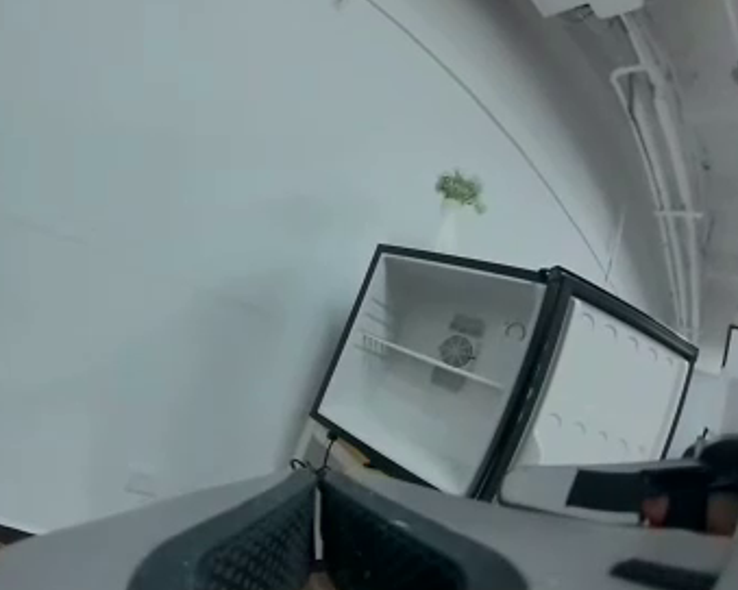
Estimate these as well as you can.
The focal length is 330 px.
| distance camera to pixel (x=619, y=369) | 52.9 cm |
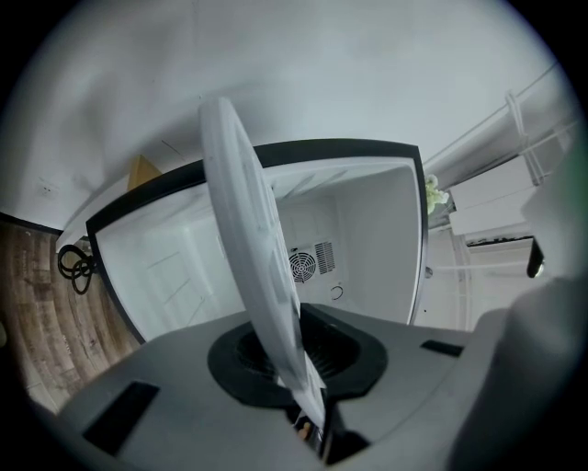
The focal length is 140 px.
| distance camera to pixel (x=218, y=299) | 23.3 cm |
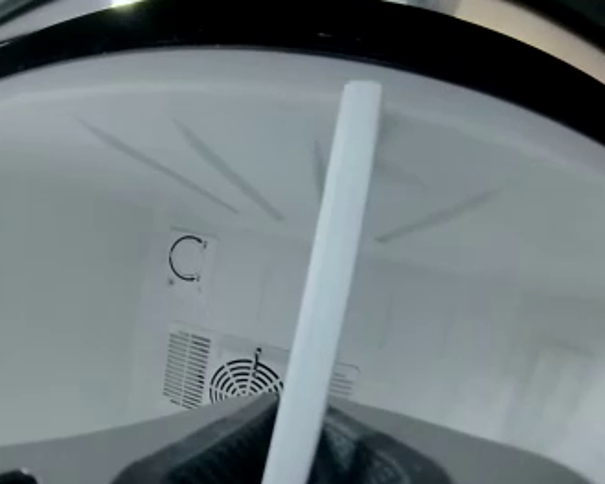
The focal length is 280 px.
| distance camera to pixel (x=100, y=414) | 21.3 cm |
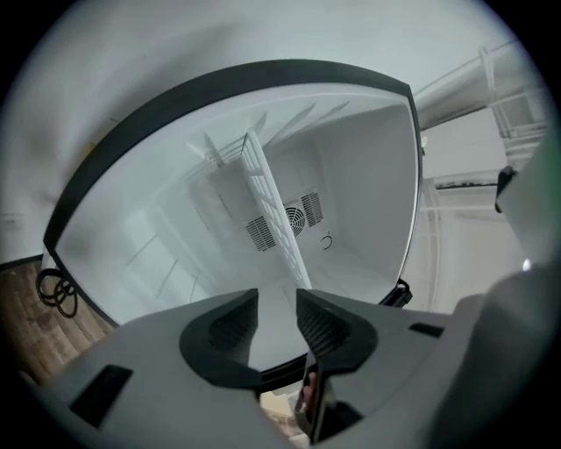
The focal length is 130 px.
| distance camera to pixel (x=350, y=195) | 27.6 cm |
